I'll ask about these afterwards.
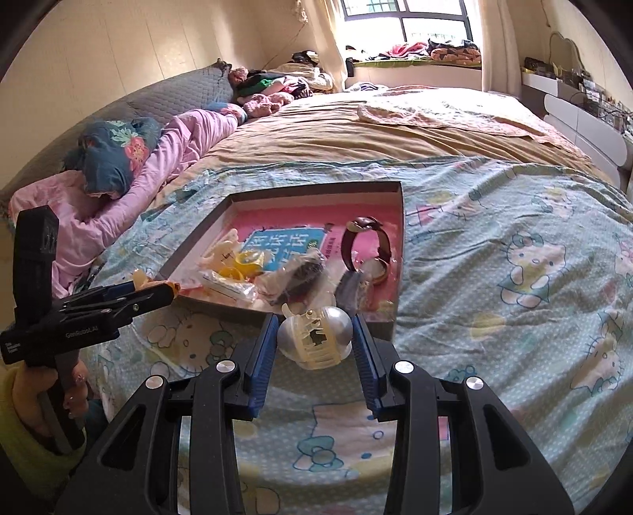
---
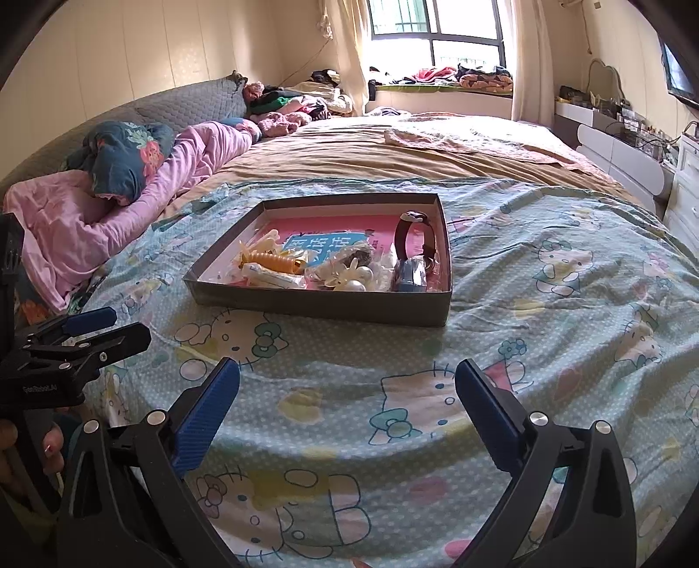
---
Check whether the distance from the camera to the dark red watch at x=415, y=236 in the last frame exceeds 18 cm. yes
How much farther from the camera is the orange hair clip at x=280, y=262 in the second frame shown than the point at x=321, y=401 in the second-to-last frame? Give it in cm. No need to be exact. 12
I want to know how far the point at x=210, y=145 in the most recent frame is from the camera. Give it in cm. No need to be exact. 90
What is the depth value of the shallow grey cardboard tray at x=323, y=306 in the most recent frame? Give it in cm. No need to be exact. 25
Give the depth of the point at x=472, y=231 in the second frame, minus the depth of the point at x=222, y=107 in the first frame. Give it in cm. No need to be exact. -81
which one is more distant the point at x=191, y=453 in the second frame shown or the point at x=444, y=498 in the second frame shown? point at x=444, y=498 in the second frame shown
